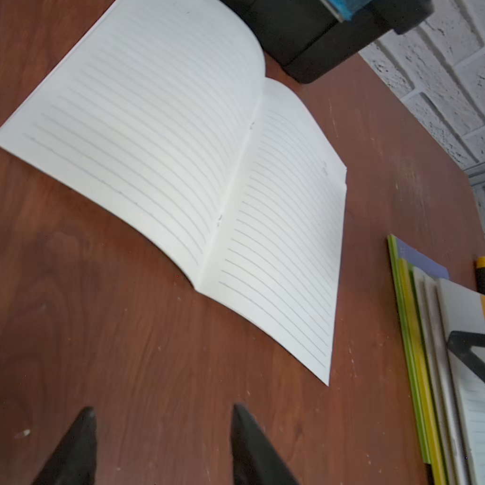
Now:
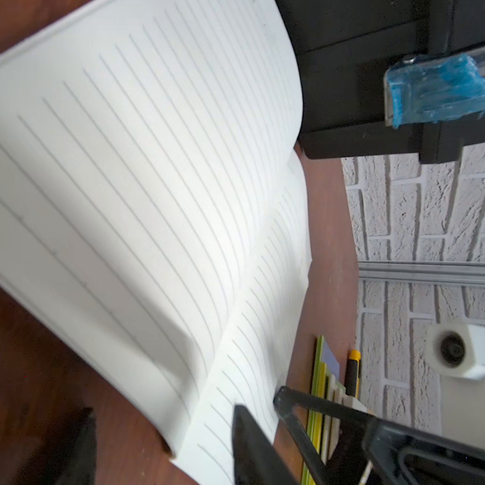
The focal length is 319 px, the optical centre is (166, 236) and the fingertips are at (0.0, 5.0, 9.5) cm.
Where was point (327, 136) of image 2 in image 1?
[307, 57]
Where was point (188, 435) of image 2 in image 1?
[207, 275]
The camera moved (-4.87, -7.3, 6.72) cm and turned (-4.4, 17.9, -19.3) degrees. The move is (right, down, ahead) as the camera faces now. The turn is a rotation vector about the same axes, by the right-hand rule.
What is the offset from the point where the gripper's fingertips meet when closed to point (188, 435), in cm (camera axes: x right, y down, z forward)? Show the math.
Match in image 1: (207, 275)
Lens distortion: small
Without the rotation = (207, 275) rotated by (4.4, -17.9, 19.3) degrees = (97, 246)
Parallax in y = 246 - 435 = -189 px
Pixels from centre = 246 - 236 = 10 px
Depth = (focal length * move down - pixels from centre * move ahead) / parallax = (319 * (-7.3) - 10 * 6.72) / (-189) = (-2328.7 - 67.2) / (-189) = -2395.9 / (-189) = 12.7 cm
Right of the camera ~ 0.9 cm
Down from the camera ~ 7.4 cm
From the fingertips = (right, down, depth) - fingertips = (0.9, 7.4, 12.7) - (0.0, 5.0, 9.5) = (0.9, 2.4, 3.2) cm
Would closing now pinch that exact spot? no
